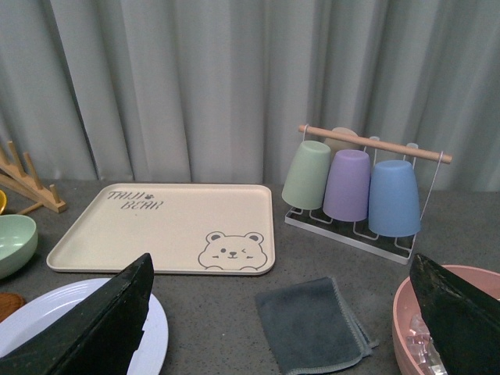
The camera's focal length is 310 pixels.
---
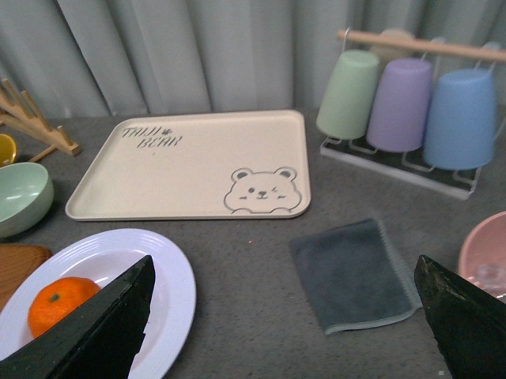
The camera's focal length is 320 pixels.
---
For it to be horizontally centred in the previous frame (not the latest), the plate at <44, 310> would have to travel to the right.
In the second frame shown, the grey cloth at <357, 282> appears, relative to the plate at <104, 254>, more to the right.
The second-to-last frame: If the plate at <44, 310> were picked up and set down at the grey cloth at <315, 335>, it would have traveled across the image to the right.
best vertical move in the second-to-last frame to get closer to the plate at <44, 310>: down
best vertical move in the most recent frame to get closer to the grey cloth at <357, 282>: down
